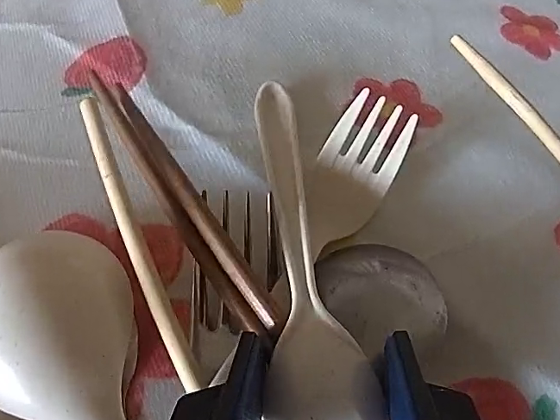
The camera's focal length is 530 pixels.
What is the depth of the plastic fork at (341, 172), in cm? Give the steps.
True size ≈ 2.4 cm
Endpoints: (316, 158), (383, 197)
Apparent size = sqrt((383 - 316)^2 + (197 - 158)^2) = 78 px
Depth = focal length * true size / apparent size = 530 * 2.4 / 78 = 16.3 cm
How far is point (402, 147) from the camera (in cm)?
16.7
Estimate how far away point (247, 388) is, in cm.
10.0
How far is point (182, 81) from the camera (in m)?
0.19
